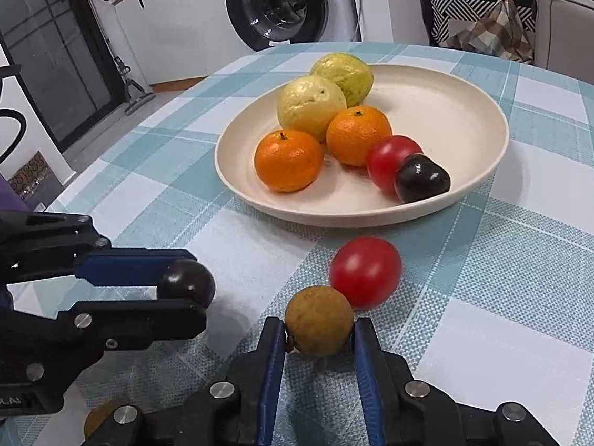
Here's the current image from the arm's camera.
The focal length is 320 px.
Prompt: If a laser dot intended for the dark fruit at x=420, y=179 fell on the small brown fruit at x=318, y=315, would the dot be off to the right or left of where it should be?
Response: left

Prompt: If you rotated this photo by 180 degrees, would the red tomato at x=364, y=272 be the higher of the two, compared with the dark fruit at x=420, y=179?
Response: yes

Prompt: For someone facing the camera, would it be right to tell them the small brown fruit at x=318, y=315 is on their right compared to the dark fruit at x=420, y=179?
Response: yes

